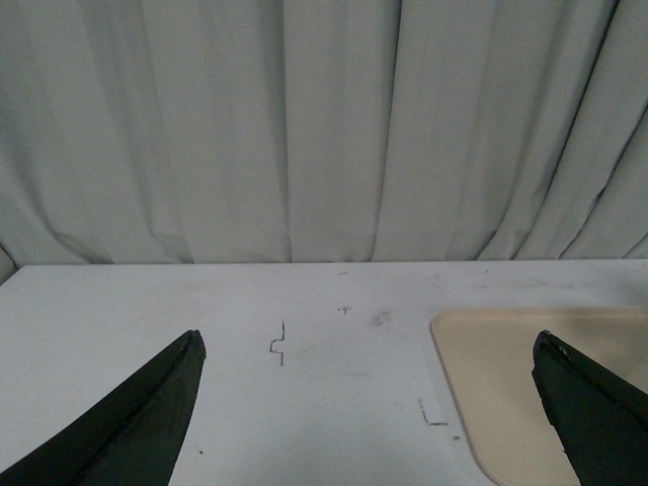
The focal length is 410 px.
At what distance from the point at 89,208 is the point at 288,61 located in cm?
32.1

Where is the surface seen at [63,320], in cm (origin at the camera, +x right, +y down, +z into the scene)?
(-32.2, 8.9, 49.6)

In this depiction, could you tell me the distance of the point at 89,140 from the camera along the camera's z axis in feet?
1.529

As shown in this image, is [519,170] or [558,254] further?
[558,254]

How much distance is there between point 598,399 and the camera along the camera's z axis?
0.078 metres

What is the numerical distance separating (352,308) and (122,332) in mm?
280

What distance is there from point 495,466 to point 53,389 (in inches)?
16.69

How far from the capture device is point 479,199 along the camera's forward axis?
21.32 inches

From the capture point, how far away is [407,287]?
21.96 inches

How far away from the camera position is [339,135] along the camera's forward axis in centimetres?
46.9

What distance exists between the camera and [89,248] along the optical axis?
58.5cm

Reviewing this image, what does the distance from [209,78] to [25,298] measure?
38.5 cm

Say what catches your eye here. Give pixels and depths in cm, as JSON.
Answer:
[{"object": "counter", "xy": [254, 335], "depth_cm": 47.3}]

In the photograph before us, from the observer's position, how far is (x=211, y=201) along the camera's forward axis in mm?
521

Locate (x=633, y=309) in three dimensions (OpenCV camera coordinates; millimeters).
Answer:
(392, 76, 506)

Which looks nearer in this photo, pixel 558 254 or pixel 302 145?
pixel 302 145

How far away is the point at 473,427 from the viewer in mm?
363
